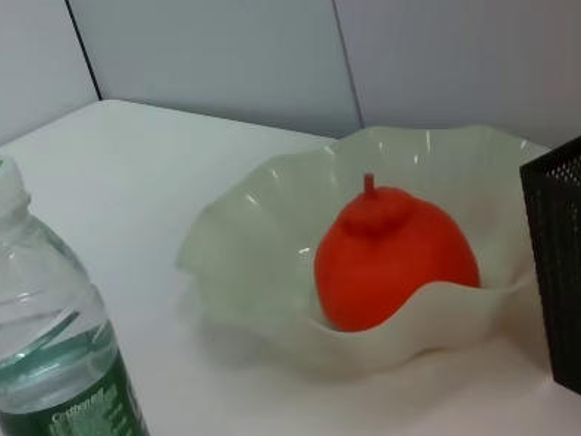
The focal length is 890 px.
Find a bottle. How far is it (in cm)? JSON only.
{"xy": [57, 367], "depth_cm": 36.0}
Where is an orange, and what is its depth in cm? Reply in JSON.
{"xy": [395, 254], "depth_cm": 45.4}
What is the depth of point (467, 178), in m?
0.545
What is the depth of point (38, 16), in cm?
100.2
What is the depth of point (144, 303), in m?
0.587
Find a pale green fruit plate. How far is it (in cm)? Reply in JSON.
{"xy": [248, 248], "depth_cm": 54.7}
